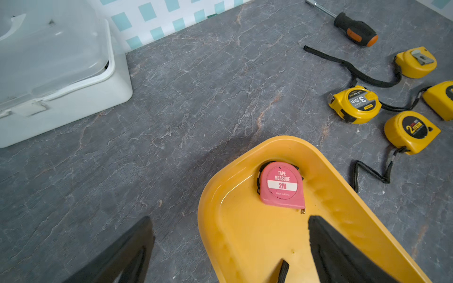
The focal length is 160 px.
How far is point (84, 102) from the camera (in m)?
0.27
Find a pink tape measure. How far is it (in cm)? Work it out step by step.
Location: (279, 182)
Edge pixels: (278, 206), (289, 164)
Size in the image = sqrt((289 - 278)**2 + (206 - 164)**2) = 43 px
True size ~ 5.7 cm
Distance from the camera = focal length * true size / size in the image = 160 * 5.7 / 43 = 21.2 cm
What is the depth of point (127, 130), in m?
0.29
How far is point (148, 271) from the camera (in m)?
0.21
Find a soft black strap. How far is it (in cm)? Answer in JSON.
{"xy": [357, 75], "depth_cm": 30.2}
